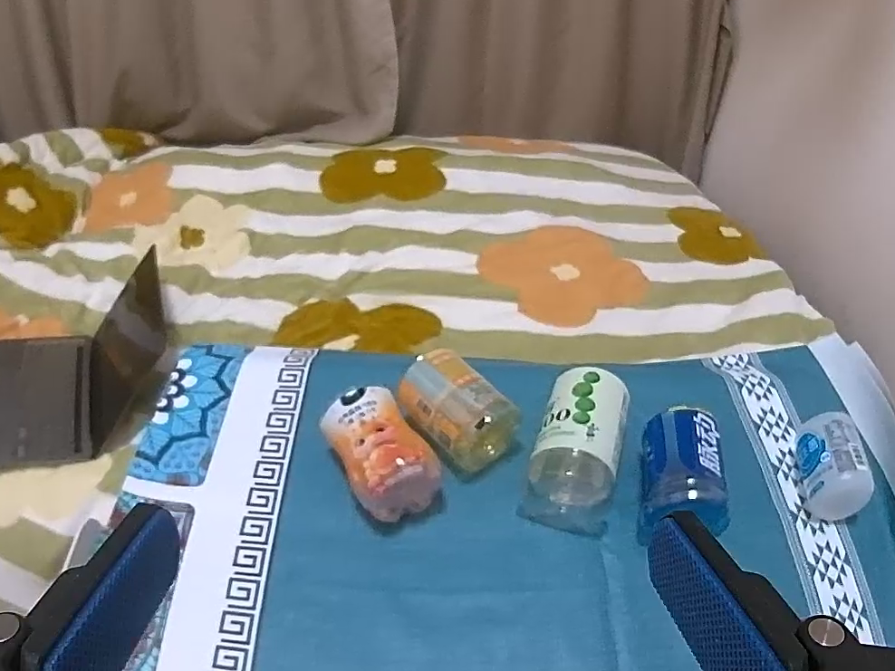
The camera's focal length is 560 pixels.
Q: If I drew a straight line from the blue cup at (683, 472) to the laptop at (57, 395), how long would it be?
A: roughly 79.0 cm
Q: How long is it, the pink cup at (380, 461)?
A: roughly 9.6 cm
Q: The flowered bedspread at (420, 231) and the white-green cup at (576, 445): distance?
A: roughly 71.0 cm
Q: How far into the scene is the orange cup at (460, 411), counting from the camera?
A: roughly 38.4 cm
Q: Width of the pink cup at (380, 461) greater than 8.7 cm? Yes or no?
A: no
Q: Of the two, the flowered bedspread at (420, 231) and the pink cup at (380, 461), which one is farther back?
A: the flowered bedspread
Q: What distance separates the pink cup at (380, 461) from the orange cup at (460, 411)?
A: roughly 7.1 cm
